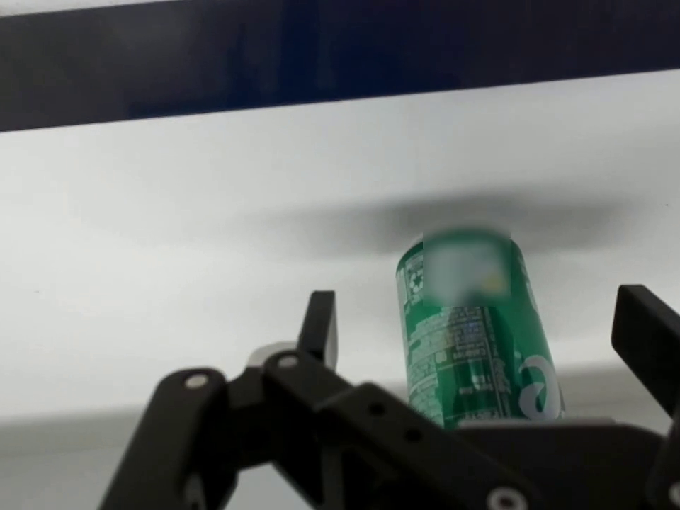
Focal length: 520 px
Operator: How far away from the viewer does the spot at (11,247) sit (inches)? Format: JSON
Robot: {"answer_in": 8.8}
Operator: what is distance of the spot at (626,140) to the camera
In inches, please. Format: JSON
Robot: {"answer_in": 7.1}
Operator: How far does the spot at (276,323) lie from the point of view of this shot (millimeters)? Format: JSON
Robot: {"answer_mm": 275}
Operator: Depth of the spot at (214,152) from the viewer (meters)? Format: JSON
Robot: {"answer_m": 0.183}
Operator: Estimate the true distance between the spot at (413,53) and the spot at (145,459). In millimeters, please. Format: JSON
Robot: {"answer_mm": 138}
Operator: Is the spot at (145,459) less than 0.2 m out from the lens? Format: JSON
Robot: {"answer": true}
